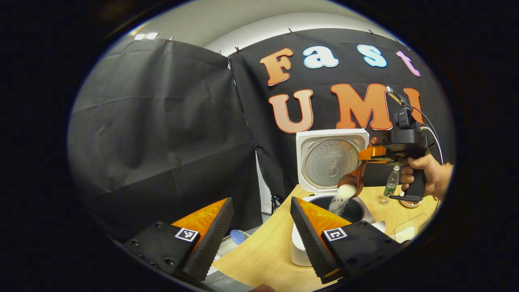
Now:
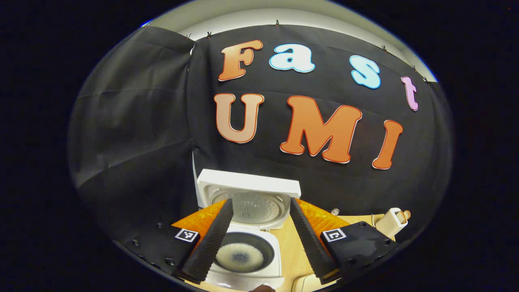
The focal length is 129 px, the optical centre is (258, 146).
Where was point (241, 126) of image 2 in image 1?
[300, 117]
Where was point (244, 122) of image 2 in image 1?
[301, 113]
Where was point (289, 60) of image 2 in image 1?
[318, 59]
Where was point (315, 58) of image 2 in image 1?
[335, 54]
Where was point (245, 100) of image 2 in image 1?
[298, 96]
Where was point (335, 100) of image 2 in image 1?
[363, 82]
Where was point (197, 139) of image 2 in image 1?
[258, 140]
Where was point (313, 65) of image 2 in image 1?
[337, 60]
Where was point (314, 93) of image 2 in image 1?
[347, 80]
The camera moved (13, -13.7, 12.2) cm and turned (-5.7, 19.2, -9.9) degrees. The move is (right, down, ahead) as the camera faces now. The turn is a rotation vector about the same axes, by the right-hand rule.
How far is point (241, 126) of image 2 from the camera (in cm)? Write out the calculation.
In image 1: (300, 117)
Lens distortion: too large to triangulate
Estimated depth ≈ 70.7 cm
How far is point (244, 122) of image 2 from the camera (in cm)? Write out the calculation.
In image 1: (301, 113)
Lens distortion: too large to triangulate
Estimated depth ≈ 69.0 cm
